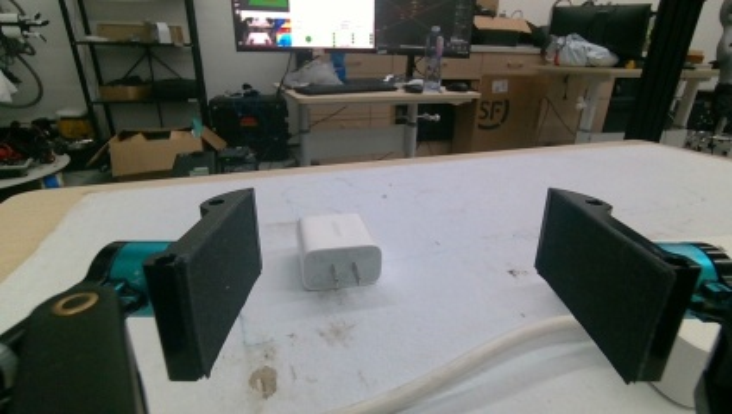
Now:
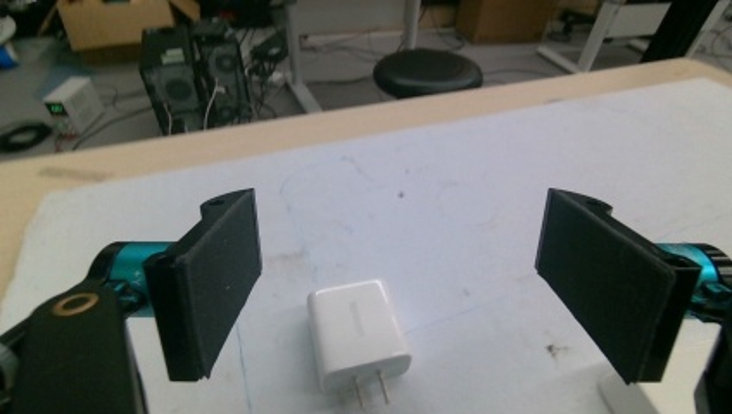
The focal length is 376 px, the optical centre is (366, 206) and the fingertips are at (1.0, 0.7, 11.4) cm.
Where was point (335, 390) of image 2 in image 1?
[317, 287]
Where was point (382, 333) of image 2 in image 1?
[356, 237]
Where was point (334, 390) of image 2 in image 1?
[315, 287]
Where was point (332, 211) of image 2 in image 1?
[324, 203]
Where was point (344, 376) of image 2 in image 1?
[323, 264]
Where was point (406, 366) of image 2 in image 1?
[378, 267]
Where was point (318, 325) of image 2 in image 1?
[304, 234]
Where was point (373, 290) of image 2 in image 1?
[352, 217]
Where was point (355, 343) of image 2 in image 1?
[333, 240]
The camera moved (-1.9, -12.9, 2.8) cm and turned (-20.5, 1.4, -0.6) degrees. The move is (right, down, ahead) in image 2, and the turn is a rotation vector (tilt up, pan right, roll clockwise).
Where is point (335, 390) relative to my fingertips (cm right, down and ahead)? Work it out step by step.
Same point in image 1: (317, 287)
Lens distortion: small
With the camera's turn undone = (317, 287) rotated by (20.5, -1.4, 0.6) degrees = (308, 150)
Parallax in y = 150 − 390 = -240 px
Pixels from centre = 150 − 206 = -56 px
Depth = (focal length × move down − pixels from centre × move ahead) / parallax = (376 × (-12.9) − (-56) × 2.8) / (-240) = (-4850.4 − (-156.8)) / (-240) = -4693.6 / (-240) = 19.6 cm
Right of the camera = (x − centre x) × depth / focal length = (335 − 366) × 19.6 / 376 = -1.6 cm
Down from the camera = (y − centre y) × depth / focal length = (390 − 206) × 19.6 / 376 = 9.6 cm
Offset = (right, down, depth) − fingertips = (-1.6, 9.6, 19.6) − (1.0, 0.7, 11.4) = (-2.6, 8.9, 8.2) cm
Between the fingers? no
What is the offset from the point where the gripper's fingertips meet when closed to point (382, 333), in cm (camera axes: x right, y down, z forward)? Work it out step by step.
Same point in image 1: (356, 237)
Lens distortion: small
With the camera's turn undone = (356, 237) rotated by (20.5, -1.4, 0.6) degrees = (347, 99)
Parallax in y = 99 − 333 = -234 px
Pixels from centre = 99 − 206 = -107 px
Depth = (focal length × move down − pixels from centre × move ahead) / parallax = (376 × (-12.9) − (-107) × 2.8) / (-234) = (-4850.4 − (-299.6)) / (-234) = -4550.8 / (-234) = 19.4 cm
Right of the camera = (x − centre x) × depth / focal length = (382 − 366) × 19.4 / 376 = 0.8 cm
Down from the camera = (y − centre y) × depth / focal length = (333 − 206) × 19.4 / 376 = 6.6 cm
Offset = (right, down, depth) − fingertips = (0.8, 6.6, 19.4) − (1.0, 0.7, 11.4) = (-0.2, 5.9, 8.0) cm
Between the fingers? no
